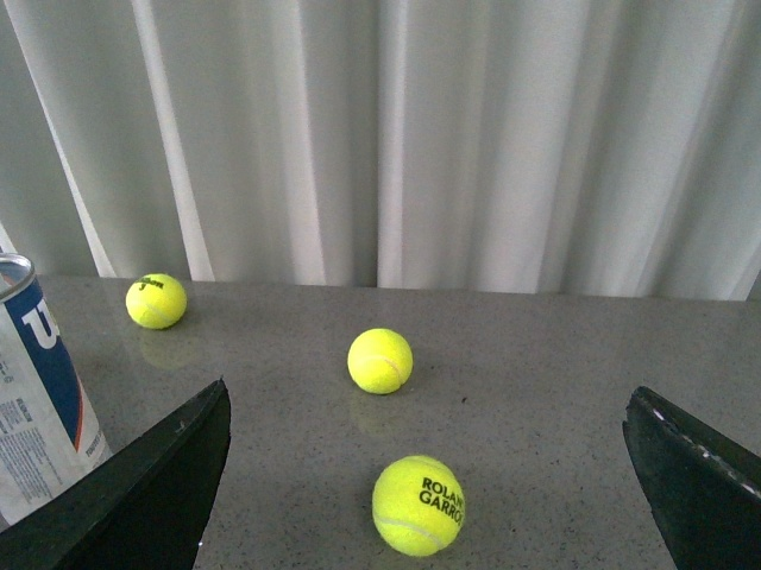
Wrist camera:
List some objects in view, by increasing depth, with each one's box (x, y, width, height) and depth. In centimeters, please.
1. cylindrical can: [0, 254, 111, 270], 29.7 cm
2. yellow tennis ball: [372, 455, 93, 102], 31.9 cm
3. yellow tennis ball: [347, 329, 66, 65], 47.3 cm
4. yellow tennis ball: [126, 273, 61, 56], 57.1 cm

